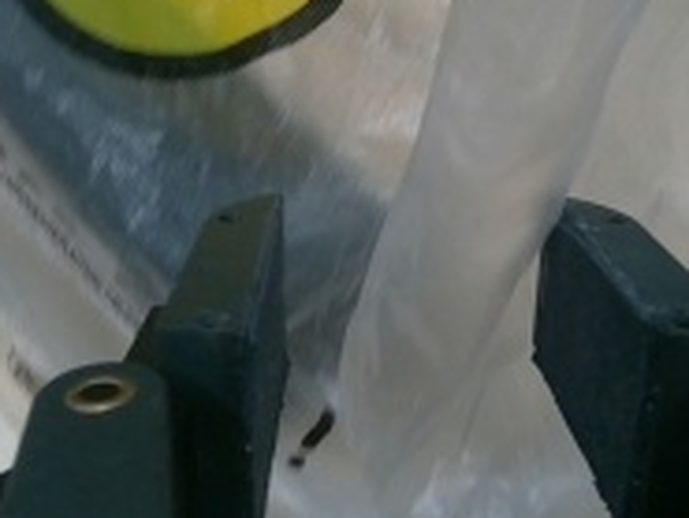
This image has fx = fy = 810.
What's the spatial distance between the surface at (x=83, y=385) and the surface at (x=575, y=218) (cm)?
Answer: 6.0 centimeters
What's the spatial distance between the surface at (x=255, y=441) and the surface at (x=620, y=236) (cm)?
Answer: 4.7 centimeters
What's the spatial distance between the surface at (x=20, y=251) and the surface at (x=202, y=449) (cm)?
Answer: 15.8 centimeters
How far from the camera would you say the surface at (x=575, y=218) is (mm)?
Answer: 99 millimeters
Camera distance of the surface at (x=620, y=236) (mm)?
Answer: 93 millimeters
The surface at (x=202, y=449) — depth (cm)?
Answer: 7.6 centimeters
